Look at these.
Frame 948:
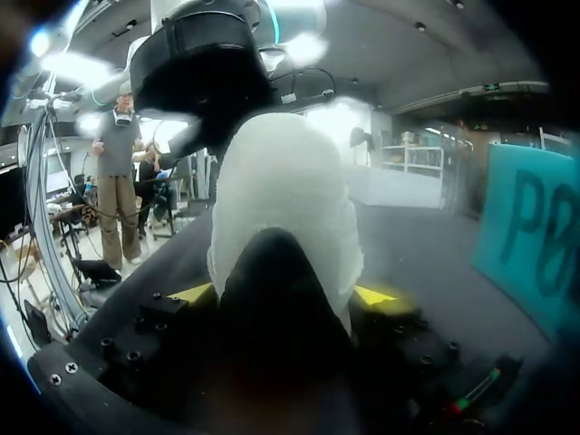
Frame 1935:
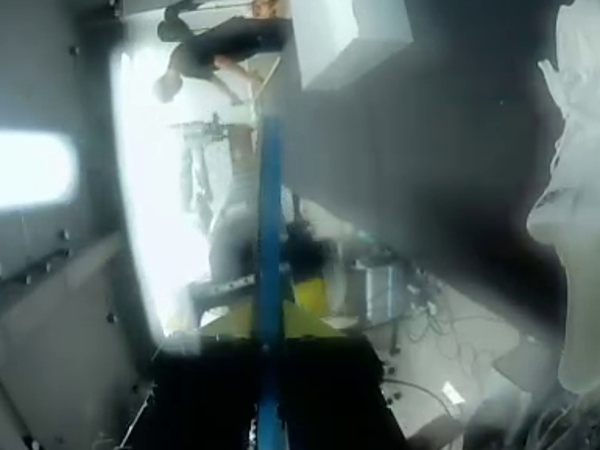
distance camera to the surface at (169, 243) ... 457.0 centimeters
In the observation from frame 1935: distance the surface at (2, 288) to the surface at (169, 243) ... 262.4 centimeters
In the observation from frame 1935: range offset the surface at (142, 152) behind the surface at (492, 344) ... 293.2 centimeters
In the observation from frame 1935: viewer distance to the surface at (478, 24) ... 29.8 centimeters
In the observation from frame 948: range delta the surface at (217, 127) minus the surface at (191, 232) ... -15.1 centimeters
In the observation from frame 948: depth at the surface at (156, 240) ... 198.4 centimeters
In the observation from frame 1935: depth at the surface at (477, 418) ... 96.1 centimeters
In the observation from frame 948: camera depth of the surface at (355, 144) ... 452.1 centimeters
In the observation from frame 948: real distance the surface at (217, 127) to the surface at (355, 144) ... 518.2 centimeters
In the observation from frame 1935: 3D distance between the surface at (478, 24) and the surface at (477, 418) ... 127.2 centimeters
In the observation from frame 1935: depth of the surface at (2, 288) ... 213.0 centimeters
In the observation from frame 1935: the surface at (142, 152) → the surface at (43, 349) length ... 304.4 centimeters
